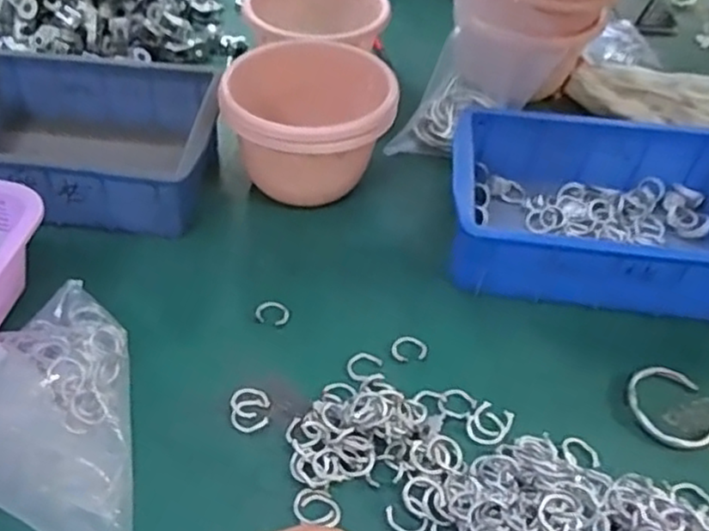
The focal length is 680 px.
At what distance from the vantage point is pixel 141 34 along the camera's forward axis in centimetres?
79.0

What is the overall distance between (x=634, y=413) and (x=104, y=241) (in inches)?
17.33

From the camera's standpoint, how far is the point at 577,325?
0.56 metres

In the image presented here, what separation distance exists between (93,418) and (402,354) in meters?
0.23

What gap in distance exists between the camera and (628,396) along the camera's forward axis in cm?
50.5

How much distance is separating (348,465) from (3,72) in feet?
1.65

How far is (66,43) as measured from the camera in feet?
2.38

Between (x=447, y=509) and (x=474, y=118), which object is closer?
(x=447, y=509)

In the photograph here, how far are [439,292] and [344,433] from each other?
0.562ft

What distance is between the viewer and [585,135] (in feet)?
2.15

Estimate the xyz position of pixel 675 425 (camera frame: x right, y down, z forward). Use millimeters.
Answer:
(219, 115, 492)

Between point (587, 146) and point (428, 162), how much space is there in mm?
141

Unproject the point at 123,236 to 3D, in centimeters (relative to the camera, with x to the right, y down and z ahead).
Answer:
(-20.7, -2.3, 59.1)

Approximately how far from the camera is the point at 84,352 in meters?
0.45

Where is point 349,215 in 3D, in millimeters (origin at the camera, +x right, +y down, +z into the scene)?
(-9, -42, 640)

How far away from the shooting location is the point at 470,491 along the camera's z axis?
428mm

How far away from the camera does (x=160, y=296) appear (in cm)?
53.4

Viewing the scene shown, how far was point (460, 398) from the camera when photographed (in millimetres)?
492

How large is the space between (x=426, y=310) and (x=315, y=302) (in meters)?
0.09
